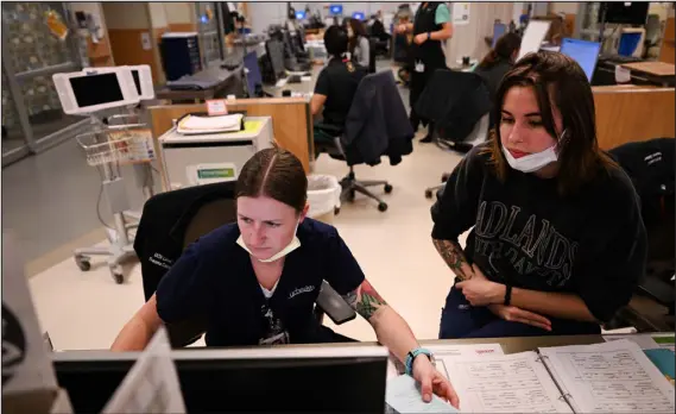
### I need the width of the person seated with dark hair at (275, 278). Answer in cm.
46 cm

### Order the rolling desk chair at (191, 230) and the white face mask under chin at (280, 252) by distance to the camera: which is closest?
the white face mask under chin

